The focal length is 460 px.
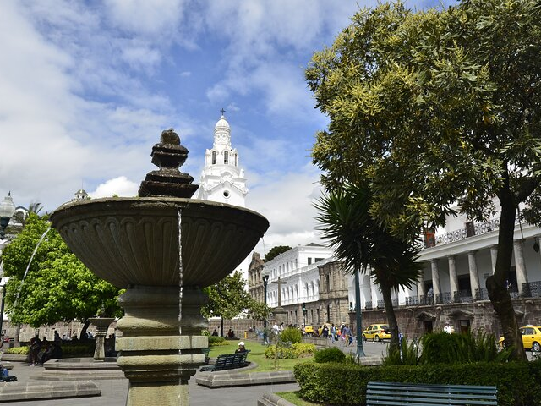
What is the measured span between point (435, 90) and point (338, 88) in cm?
275

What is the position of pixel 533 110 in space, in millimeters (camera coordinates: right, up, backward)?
(5209, 1832, -9327)

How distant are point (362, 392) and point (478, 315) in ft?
83.4

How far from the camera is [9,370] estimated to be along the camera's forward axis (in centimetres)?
1734

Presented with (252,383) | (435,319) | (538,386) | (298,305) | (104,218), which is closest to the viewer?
(104,218)

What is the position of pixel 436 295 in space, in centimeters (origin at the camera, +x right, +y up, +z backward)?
(1258, -702, -3552)

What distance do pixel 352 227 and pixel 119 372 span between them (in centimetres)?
887

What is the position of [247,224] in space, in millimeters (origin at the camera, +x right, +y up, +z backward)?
(-239, -221, -4737)

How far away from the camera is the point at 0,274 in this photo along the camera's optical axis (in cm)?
2344

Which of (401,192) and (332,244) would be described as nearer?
(401,192)

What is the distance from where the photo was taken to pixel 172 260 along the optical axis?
4.48m

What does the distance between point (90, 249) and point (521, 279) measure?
2890cm

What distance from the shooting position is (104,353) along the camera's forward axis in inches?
735

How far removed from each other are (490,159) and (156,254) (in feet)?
21.1

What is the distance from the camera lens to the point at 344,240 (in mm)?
12717

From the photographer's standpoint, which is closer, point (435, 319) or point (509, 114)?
point (509, 114)

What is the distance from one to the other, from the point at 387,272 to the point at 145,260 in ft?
32.1

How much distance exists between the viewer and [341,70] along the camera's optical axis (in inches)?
430

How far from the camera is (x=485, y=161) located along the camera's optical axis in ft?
27.8

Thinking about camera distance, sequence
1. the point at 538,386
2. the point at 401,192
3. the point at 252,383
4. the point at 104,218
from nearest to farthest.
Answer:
the point at 104,218
the point at 538,386
the point at 401,192
the point at 252,383

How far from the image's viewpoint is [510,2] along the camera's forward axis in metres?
8.25

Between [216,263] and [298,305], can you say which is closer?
[216,263]

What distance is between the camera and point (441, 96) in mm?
8235
